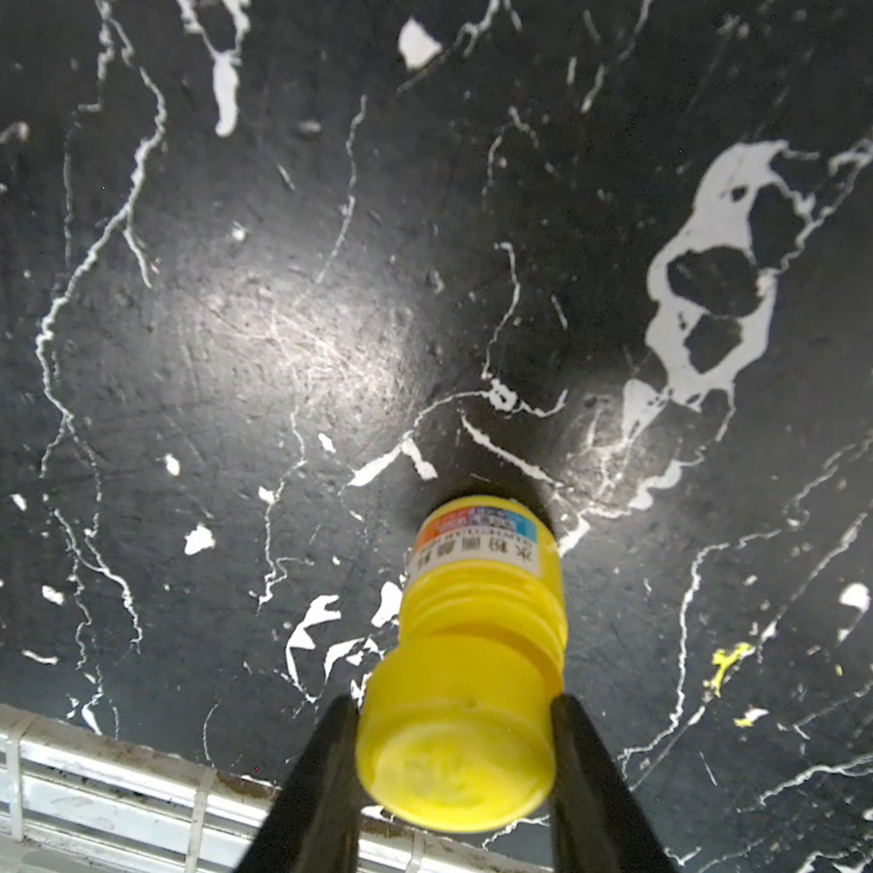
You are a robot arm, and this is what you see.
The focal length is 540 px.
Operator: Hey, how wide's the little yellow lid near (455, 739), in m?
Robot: 0.029 metres
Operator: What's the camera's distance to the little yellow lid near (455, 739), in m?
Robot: 0.078 metres
